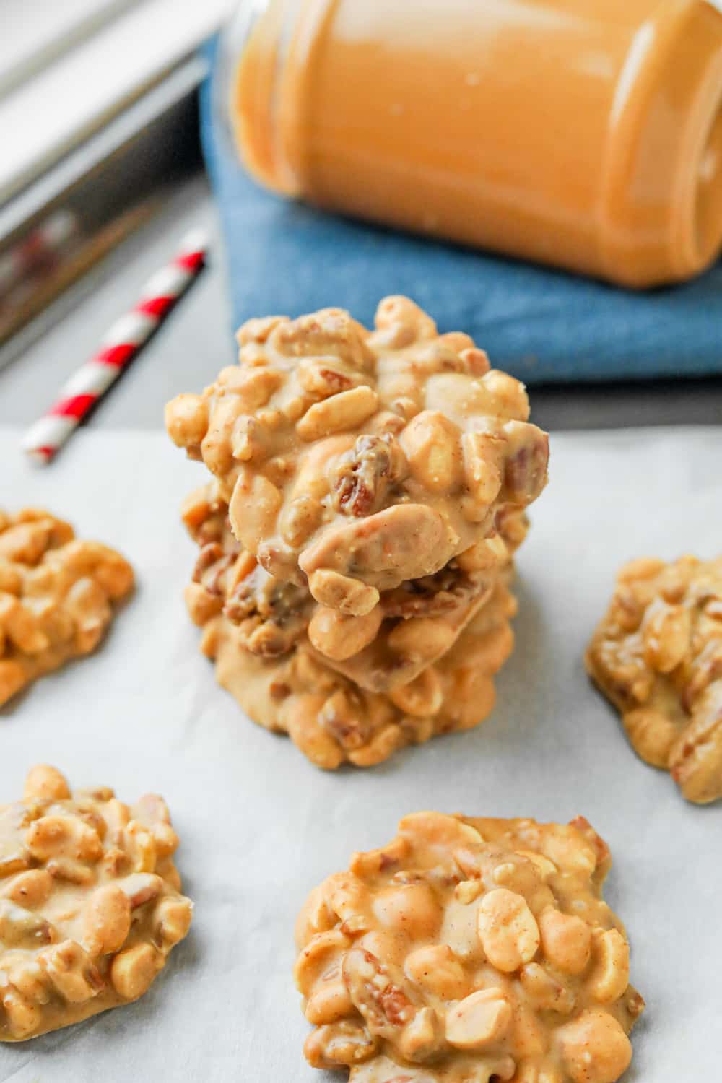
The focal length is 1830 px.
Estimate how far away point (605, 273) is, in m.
0.432
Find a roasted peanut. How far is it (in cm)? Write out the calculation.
Pixel: (507, 929)
Endpoints: (497, 888), (516, 970)
Span in pixels = √((516 - 497)² + (970 - 888)²) = 84 px
Physical span ≈ 1.4 cm
Distance = focal length × physical span / span in pixels = 1830 × 1.4 / 84 = 30.5 cm
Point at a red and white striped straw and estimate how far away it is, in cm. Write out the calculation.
Pixel: (116, 350)
Endpoints: (32, 456), (205, 237)
Span in pixels = √((205 - 32)² + (456 - 237)²) = 279 px
Physical span ≈ 6.8 cm
Distance = focal length × physical span / span in pixels = 1830 × 6.8 / 279 = 44.6 cm
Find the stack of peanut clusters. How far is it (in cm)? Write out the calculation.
Pixel: (357, 528)
Endpoints: (357, 323), (357, 764)
Span in pixels = 764 - 323 = 441 px
Physical span ≈ 8.0 cm
Distance = focal length × physical span / span in pixels = 1830 × 8.0 / 441 = 33.2 cm
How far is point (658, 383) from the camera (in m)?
0.438
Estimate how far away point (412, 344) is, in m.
0.345
